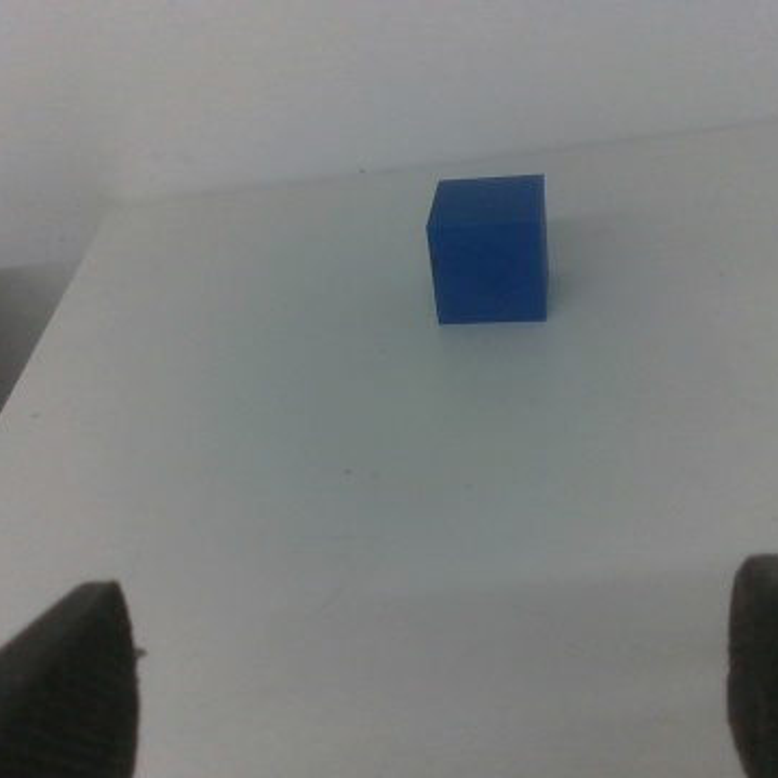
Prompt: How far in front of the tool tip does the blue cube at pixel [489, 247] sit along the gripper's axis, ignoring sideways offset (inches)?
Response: 11.9 in forward.

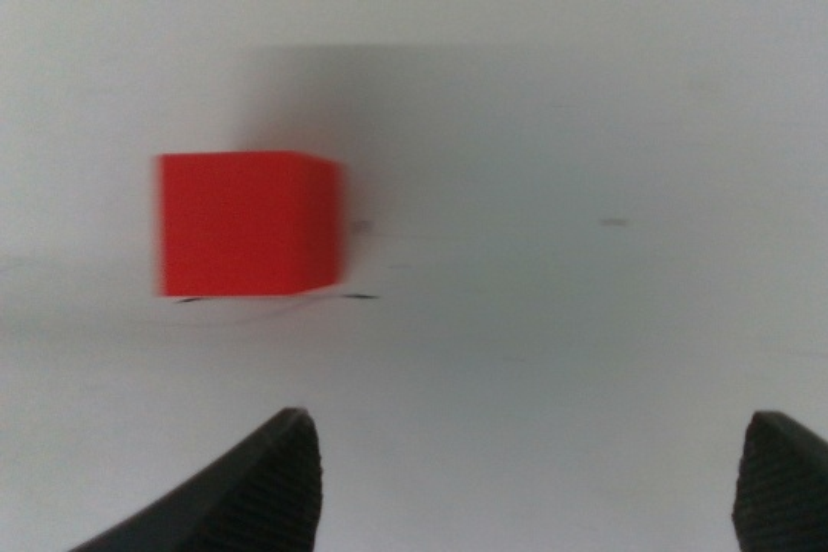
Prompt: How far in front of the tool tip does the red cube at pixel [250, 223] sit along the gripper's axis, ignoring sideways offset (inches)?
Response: 4.9 in forward.

